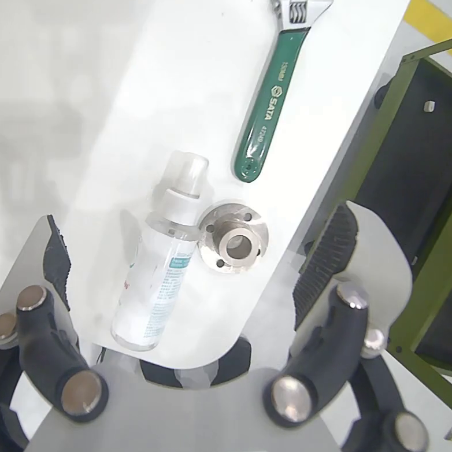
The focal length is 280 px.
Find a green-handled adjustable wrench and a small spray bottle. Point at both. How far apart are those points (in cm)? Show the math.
Green-handled adjustable wrench: at (296, 7), depth ≈ 18.1 cm
Small spray bottle: at (168, 241), depth ≈ 17.8 cm
Gap in the image plane ≈ 18.0 cm
Depth gap = 18.1 − 17.8 = 0.3 cm
Straight-line distance = √(gap in the image plane² + depth gap²) = √(18.0² + 0.3²) = 18.0 cm
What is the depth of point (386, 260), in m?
0.08
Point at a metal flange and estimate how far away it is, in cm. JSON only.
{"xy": [234, 236], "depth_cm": 19.8}
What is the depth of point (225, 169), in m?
0.21
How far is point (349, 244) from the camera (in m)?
0.09
